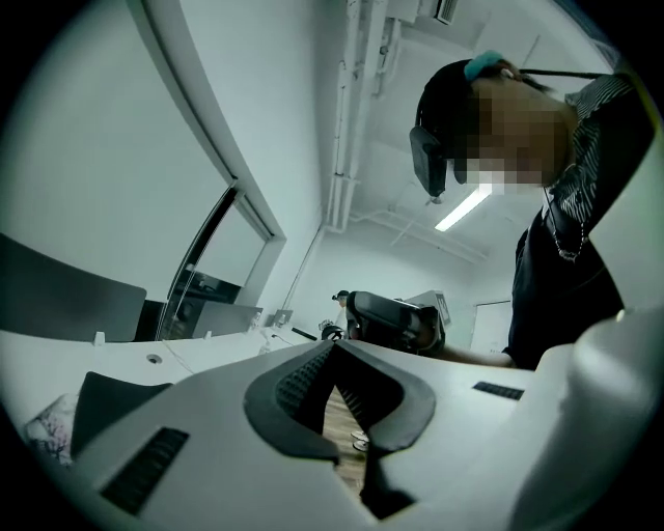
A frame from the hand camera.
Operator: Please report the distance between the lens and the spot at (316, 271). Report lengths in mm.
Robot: 2260 millimeters.
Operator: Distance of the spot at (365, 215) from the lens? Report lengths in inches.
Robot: 98.6 inches, roughly.
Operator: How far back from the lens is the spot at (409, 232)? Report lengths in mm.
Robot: Looks like 2395 millimeters.
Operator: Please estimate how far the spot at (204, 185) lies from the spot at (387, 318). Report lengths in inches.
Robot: 30.4 inches
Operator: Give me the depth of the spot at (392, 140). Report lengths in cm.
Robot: That's 139.8 centimeters.
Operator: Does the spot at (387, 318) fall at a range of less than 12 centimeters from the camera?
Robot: No
